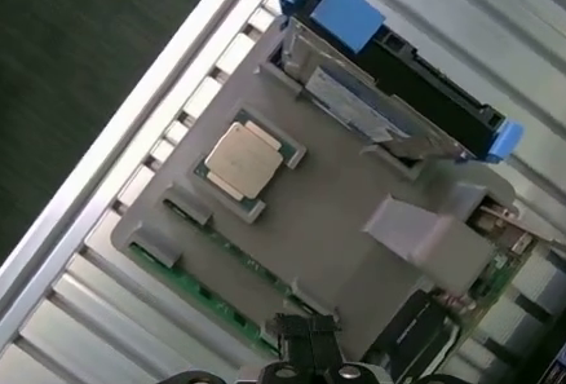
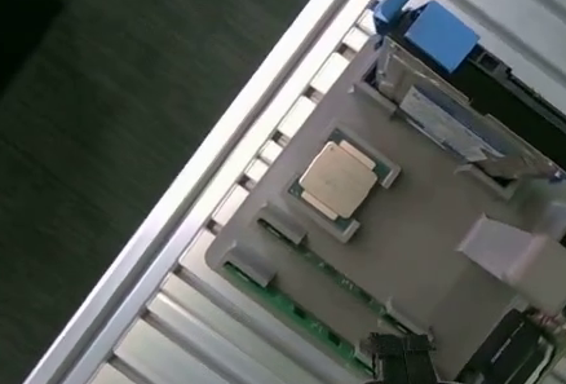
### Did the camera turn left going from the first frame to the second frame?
yes

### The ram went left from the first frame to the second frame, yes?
no

